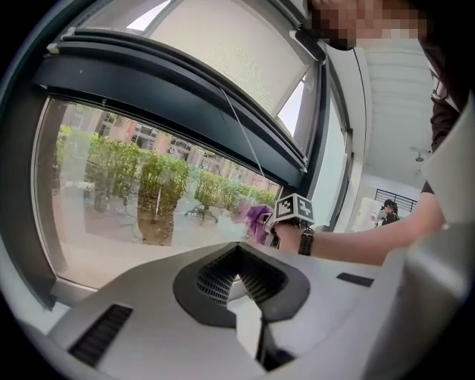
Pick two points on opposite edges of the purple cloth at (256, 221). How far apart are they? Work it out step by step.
Real size ≈ 12.7 cm
Edge pixels: (253, 237), (261, 204)
Size in pixels = √((261 − 253)² + (237 − 204)²) = 34 px
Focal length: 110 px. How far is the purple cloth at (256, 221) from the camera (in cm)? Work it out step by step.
Distance = focal length × real size / size in pixels = 110 × 12.7 / 34 = 41.1 cm
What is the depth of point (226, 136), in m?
0.214
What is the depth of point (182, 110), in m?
0.155
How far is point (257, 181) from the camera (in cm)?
43.4
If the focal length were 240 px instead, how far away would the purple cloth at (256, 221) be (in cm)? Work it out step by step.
Distance = focal length × real size / size in pixels = 240 × 12.7 / 34 = 89.6 cm
